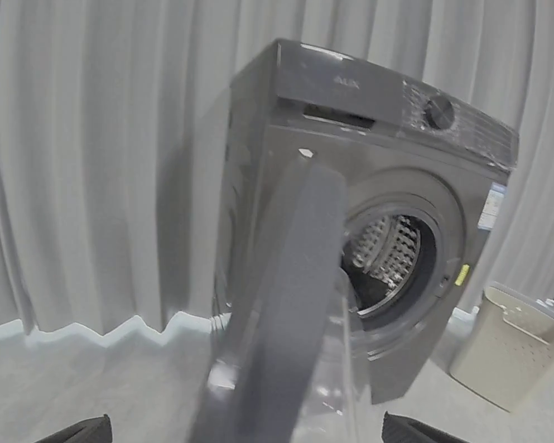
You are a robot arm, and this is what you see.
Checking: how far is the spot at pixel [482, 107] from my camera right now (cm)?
102.0 cm
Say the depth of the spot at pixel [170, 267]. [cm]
87.6 cm
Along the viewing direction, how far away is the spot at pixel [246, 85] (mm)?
566 mm
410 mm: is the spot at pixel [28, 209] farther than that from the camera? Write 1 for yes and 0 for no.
1
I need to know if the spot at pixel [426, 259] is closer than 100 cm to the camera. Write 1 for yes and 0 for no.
1
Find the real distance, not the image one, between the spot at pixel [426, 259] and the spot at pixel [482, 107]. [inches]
32.2 in
